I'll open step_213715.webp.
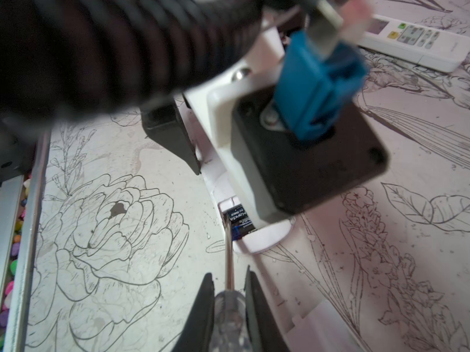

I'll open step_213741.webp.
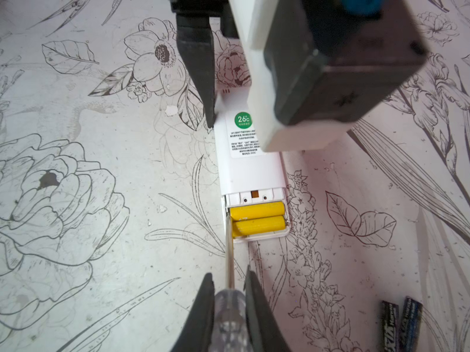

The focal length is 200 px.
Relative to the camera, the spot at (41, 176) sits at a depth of 0.16 meters.
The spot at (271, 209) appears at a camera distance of 0.16 meters.
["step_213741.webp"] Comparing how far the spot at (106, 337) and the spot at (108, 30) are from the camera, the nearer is the spot at (106, 337).
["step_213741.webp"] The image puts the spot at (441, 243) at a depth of 0.18 meters.
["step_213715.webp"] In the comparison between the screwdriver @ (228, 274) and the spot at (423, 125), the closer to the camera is the screwdriver @ (228, 274).
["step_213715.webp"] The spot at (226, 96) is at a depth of 0.05 meters.
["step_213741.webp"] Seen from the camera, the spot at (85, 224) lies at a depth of 0.15 meters.
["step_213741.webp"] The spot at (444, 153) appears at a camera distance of 0.21 meters.
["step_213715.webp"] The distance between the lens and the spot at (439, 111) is 0.21 meters.
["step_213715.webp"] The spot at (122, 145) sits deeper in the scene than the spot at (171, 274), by 0.07 meters.
